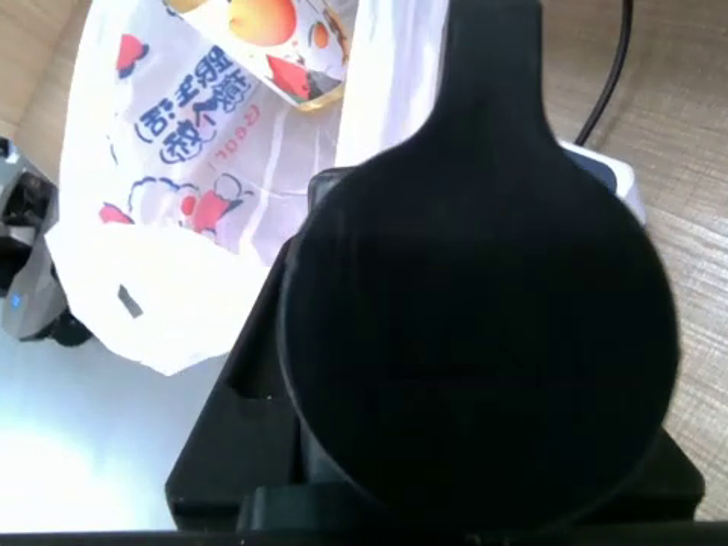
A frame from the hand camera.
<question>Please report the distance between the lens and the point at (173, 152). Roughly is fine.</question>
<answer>412mm</answer>
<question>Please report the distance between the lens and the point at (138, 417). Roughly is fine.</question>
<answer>1468mm</answer>
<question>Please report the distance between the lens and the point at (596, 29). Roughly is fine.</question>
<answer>290mm</answer>
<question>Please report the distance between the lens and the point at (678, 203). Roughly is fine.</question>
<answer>247mm</answer>
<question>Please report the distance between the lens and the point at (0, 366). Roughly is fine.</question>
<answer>1978mm</answer>
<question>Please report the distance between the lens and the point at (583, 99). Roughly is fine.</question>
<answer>286mm</answer>
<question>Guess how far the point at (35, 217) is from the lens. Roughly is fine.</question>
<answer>1671mm</answer>
